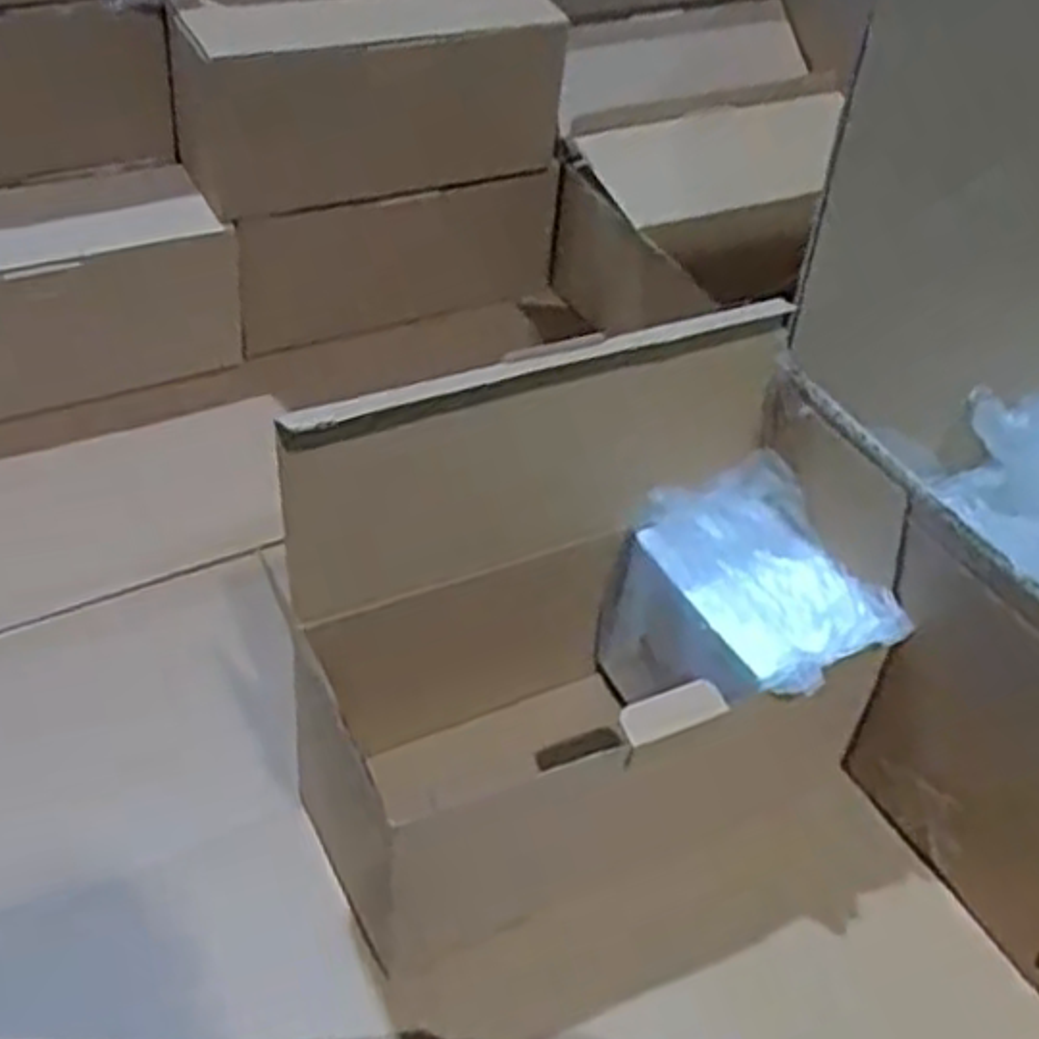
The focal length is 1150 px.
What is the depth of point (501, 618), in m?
0.388
